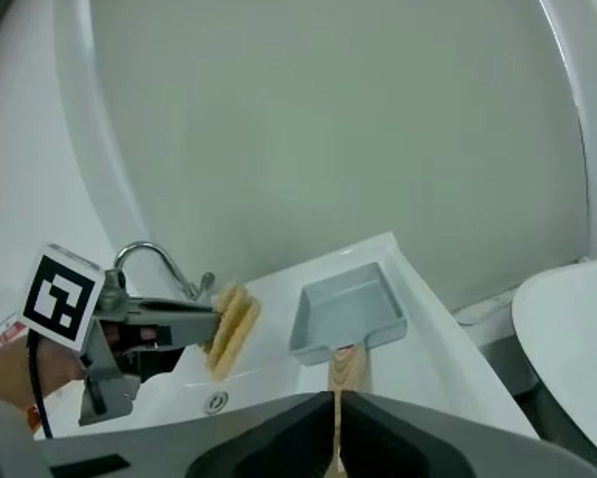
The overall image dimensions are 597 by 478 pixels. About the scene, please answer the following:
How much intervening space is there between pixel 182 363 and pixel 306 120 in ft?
2.463

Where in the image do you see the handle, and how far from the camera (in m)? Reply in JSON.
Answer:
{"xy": [346, 368], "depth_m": 0.209}

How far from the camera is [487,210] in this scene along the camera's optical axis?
0.587 meters

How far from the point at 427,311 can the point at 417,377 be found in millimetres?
95

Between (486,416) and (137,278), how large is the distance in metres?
0.906

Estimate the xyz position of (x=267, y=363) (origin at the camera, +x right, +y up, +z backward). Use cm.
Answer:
(-8.3, -30.0, -52.3)

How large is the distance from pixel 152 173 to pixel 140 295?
40.3cm

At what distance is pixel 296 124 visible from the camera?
64.5 cm

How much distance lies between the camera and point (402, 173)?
62.0cm

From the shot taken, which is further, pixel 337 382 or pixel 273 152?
pixel 273 152

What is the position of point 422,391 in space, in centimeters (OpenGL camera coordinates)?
(12.3, -15.4, -18.4)

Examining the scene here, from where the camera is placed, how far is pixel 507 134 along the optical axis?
52.7 cm

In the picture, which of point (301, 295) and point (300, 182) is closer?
point (301, 295)

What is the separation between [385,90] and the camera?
58.0 centimetres

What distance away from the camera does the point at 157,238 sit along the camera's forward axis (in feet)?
2.650

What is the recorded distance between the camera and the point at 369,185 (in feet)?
2.116

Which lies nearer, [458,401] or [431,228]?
[458,401]

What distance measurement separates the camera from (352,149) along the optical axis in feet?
2.077
